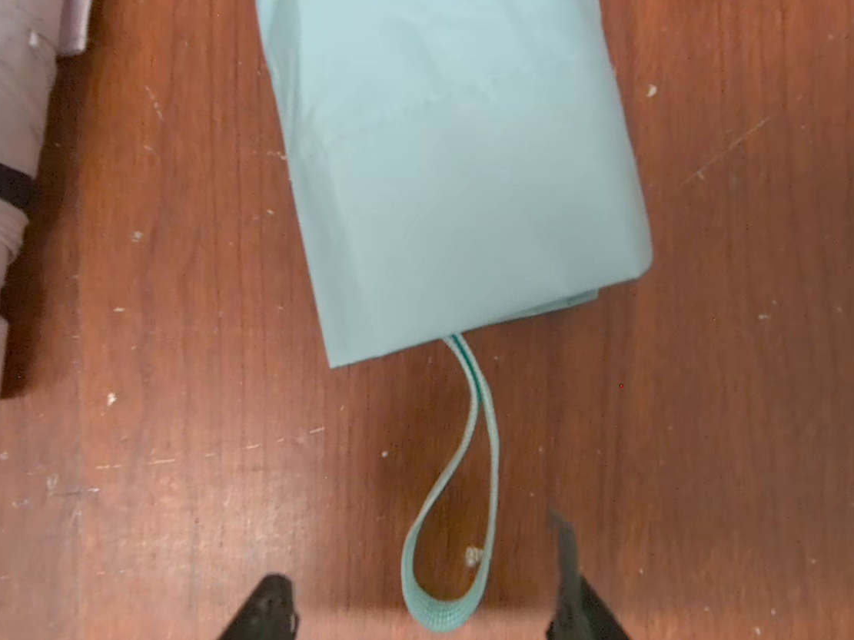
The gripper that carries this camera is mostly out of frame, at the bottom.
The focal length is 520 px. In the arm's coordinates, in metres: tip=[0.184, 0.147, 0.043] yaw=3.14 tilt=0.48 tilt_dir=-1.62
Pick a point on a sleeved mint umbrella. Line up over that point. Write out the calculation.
Sleeved mint umbrella: at (433, 97)
Spot straight below the gripper: (431, 529)
Offset right in the image: about 0.000 m
Offset up in the image: about 0.090 m
Image right, in the arm's axes = (cos(yaw), sin(yaw)) = (cos(3.14), sin(3.14)) = (-1.000, 0.002)
Image up, in the arm's axes = (-sin(yaw), cos(yaw)) = (-0.002, -1.000)
Move = offset right * image right + offset up * image up = 0.000 * (-1.000, 0.002) + 0.090 * (-0.002, -1.000) = (0.000, -0.090) m
Goal = tip + move = (0.184, 0.147) + (0.000, -0.090) = (0.184, 0.057) m
Distance to move = sqrt(0.000^2 + (-0.090)^2) = 0.090 m
Lined up already (within 0.02 m)? 0.090 >= 0.02, so no
